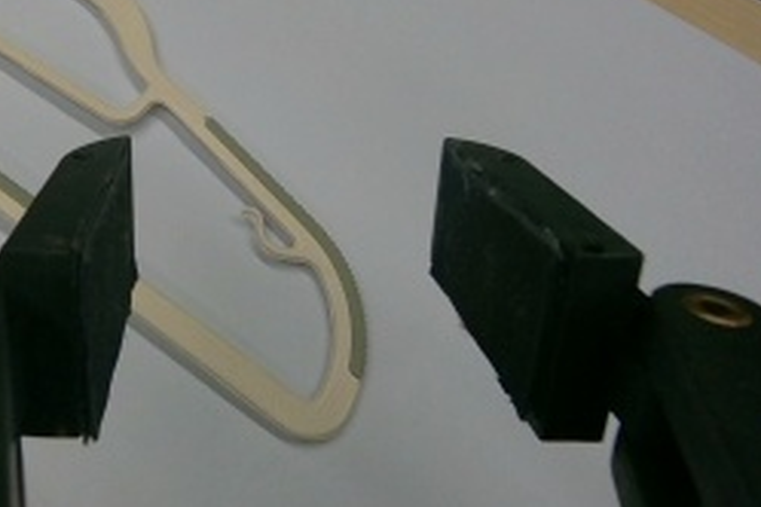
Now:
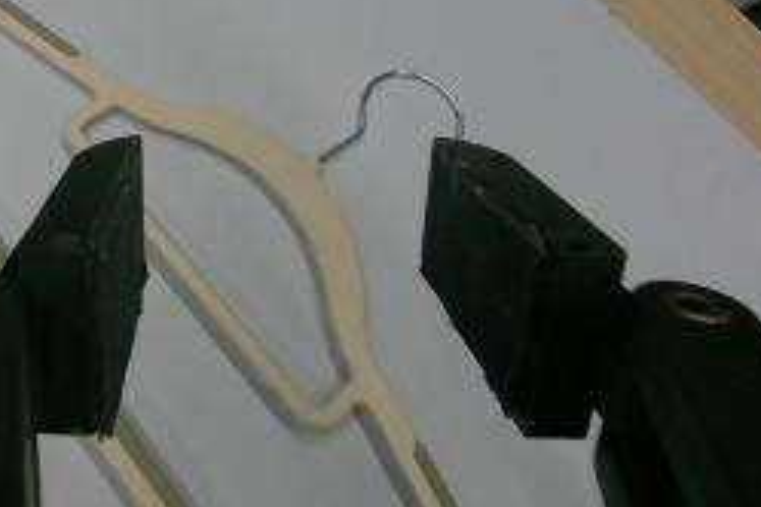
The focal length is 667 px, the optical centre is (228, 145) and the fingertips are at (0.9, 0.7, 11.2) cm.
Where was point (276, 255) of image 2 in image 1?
[76, 29]
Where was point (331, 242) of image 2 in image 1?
[122, 11]
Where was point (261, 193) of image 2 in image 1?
out of view
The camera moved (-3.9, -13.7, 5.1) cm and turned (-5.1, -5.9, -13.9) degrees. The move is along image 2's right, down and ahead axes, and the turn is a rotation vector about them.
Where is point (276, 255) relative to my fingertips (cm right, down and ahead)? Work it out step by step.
Match in image 1: (76, 29)
Lens distortion: small
With the camera's turn undone = (76, 29) rotated by (5.1, 5.9, 13.9) degrees = (183, -56)
Shift in y = -56 - 255 = -311 px
Pixels from centre = -56 - 145 = -201 px
Depth = (focal length * move down - pixels from centre * move ahead) / shift = (667 * (-13.7) - (-201) * 5.1) / (-311) = (-9137.9 - (-1025.1)) / (-311) = -8112.8 / (-311) = 26.1 cm
Right of the camera = (x - centre x) * depth / focal length = (276 - 228) * 26.1 / 667 = 1.9 cm
Down from the camera = (y - centre y) * depth / focal length = (255 - 145) * 26.1 / 667 = 4.3 cm
From the fingertips = (right, down, depth) - fingertips = (1.9, 4.3, 26.1) - (0.9, 0.7, 11.2) = (1.0, 3.6, 14.9) cm
If I closed now, would that point be between the fingertips? no
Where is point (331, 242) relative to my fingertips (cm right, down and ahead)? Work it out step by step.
Match in image 1: (122, 11)
Lens distortion: small
With the camera's turn undone = (122, 11) rotated by (5.1, 5.9, 13.9) degrees = (232, -64)
Shift in y = -64 - 242 = -306 px
Pixels from centre = -64 - 145 = -209 px
Depth = (focal length * move down - pixels from centre * move ahead) / shift = (667 * (-13.7) - (-209) * 5.1) / (-306) = (-9137.9 - (-1065.9)) / (-306) = -8072 / (-306) = 26.4 cm
Right of the camera = (x - centre x) * depth / focal length = (331 - 228) * 26.4 / 667 = 4.1 cm
Down from the camera = (y - centre y) * depth / focal length = (242 - 145) * 26.4 / 667 = 3.8 cm
From the fingertips = (right, down, depth) - fingertips = (4.1, 3.8, 26.4) - (0.9, 0.7, 11.2) = (3.2, 3.1, 15.2) cm
If I closed now, would that point be between the fingertips? no
